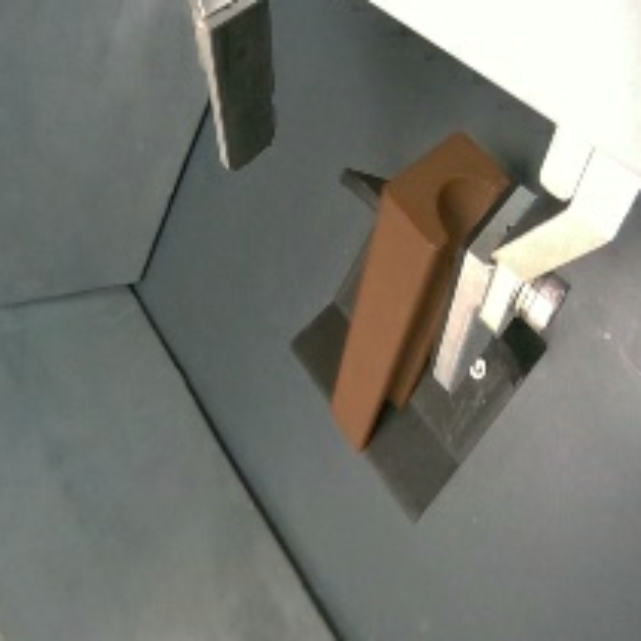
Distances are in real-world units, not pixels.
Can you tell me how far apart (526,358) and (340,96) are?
0.615ft

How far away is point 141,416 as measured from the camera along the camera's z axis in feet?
1.383

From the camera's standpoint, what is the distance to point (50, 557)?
1.249ft

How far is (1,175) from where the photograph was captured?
0.408 m

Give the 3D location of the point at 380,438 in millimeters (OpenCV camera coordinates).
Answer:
(38, 56, 303)

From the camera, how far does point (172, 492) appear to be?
1.305 ft

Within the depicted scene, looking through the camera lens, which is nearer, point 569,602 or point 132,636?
point 569,602

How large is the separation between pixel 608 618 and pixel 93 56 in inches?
17.97

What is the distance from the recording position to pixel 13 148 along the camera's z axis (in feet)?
1.309

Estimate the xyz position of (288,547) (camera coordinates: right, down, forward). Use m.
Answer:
(-0.026, 0.141, 0.389)

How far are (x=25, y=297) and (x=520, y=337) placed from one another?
0.443 meters

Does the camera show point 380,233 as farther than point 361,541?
No

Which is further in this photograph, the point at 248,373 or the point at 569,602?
the point at 248,373

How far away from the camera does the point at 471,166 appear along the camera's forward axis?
7.52 inches

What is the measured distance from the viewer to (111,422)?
419 millimetres

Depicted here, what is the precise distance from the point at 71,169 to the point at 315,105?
222mm

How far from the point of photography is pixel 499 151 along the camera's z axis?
28.1 cm

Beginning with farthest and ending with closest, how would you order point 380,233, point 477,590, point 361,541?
point 361,541 > point 477,590 > point 380,233

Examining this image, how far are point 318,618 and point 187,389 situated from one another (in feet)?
0.611

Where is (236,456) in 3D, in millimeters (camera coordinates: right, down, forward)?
(-73, 89, 413)

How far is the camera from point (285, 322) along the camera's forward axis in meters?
0.374

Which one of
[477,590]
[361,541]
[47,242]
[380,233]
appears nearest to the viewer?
[380,233]

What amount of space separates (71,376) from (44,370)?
2.8 centimetres
